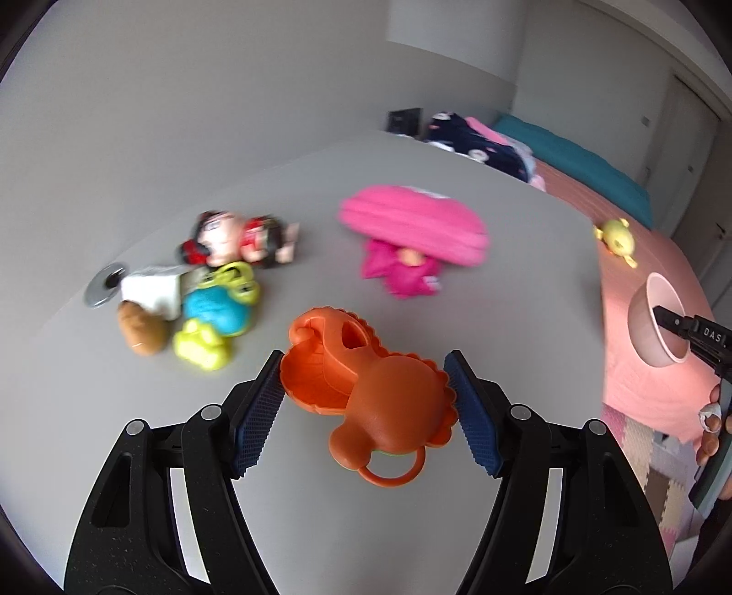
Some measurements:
1. Compare the depth of the white folded paper at <153, 291> and the brown plush at <140, 327>; which is closer to the camera?
the brown plush
2. which one is more distant the surface at <513, 116> or the pink plush at <412, 229>
The surface at <513, 116>.
3. What's the camera's distance to the surface at <296, 387> (centimetres)?
Maybe 10.3 centimetres.
4. Depth reading at the surface at <212, 375> (centimetres)?
16.6 centimetres or so.
5. please estimate depth for the surface at <572, 372>
Give it in centimetres.
The depth is 18.7 centimetres.
6. Looking at this photo, is the orange plastic toy at <371, 403> farther from the camera than the grey desk at <320, 527>? Write 1 for yes and 0 for no.
0
7. How far is the blue-and-green frog toy at <215, 321> from me, looking through this camera (centimetres)?
Depth: 16.5 centimetres.
8. Pick the farther one: the surface at <384, 123> or the surface at <408, 267>.
The surface at <384, 123> is the more distant one.
